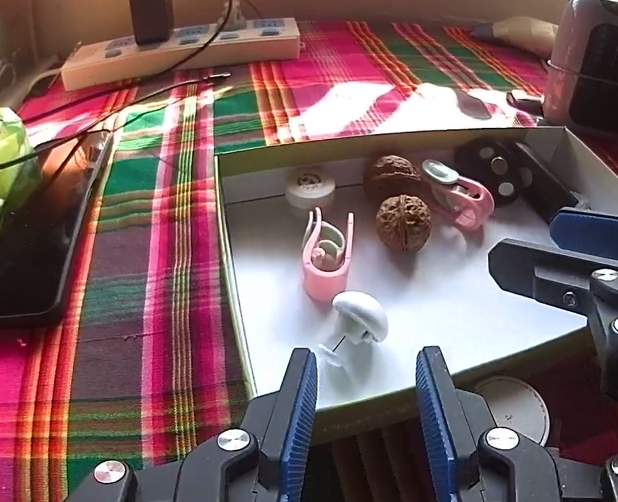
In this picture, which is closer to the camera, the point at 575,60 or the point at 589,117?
the point at 575,60

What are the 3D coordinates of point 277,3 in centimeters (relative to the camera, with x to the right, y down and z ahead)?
(-5.1, -32.9, 48.7)

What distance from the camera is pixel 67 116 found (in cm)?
33.0

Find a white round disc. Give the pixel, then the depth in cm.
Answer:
(508,406), 12.5 cm

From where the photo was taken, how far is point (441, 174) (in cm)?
22.3

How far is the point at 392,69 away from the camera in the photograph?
15.11 inches

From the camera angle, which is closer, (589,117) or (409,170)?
(409,170)

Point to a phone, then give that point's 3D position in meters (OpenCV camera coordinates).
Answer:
(28, 247), at (-0.167, -0.002, 0.206)

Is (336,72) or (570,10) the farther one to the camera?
(336,72)

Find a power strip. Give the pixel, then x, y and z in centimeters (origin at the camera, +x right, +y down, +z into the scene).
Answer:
[181, 49], at (-13.1, -19.5, 36.3)

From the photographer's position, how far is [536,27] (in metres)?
0.43

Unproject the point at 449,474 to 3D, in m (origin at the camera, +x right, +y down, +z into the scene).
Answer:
(0.025, 0.043, 0.068)

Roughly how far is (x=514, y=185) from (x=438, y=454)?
20.1 centimetres

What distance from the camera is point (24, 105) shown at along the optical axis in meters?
0.36

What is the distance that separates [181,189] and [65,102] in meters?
0.23

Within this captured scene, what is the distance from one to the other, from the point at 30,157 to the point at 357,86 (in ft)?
0.88

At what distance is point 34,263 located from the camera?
19.8 cm

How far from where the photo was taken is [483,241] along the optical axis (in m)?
0.22

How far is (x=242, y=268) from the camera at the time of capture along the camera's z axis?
204 mm

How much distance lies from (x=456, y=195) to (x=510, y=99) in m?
0.21
